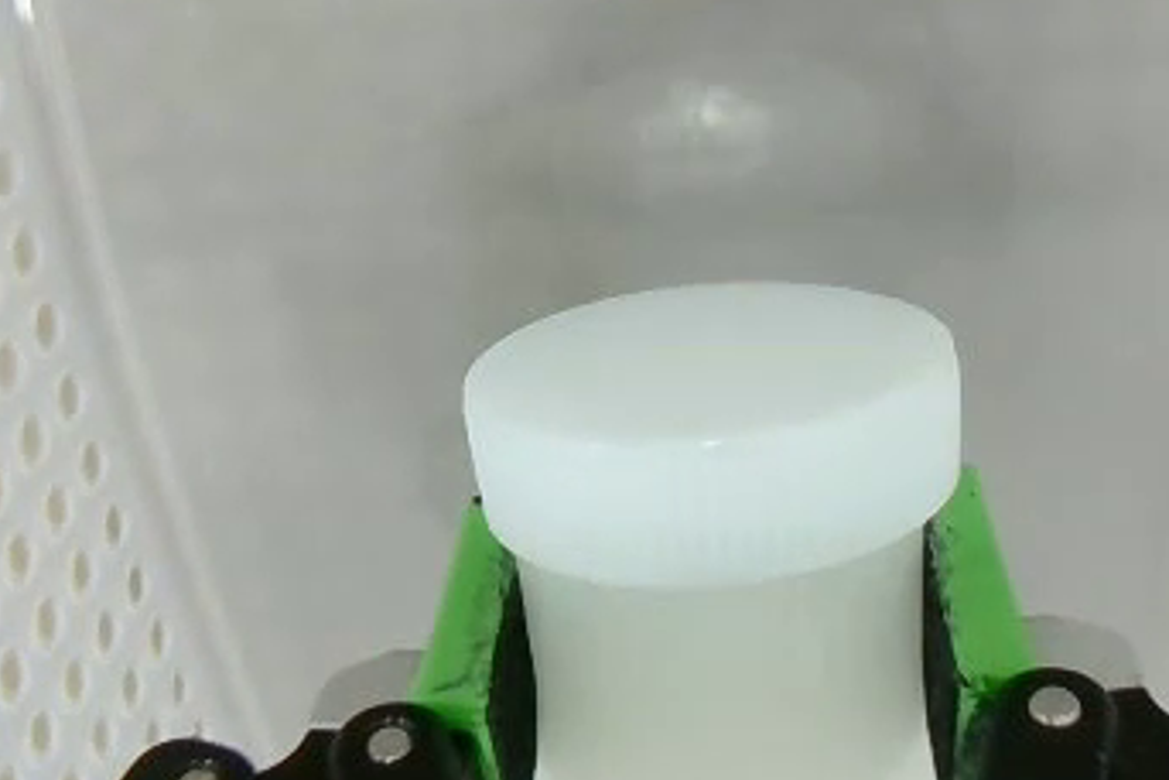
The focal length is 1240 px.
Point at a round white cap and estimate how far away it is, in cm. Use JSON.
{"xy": [702, 436], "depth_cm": 11.8}
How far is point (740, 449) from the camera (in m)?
0.118
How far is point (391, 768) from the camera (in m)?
0.098
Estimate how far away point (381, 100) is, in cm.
15.8
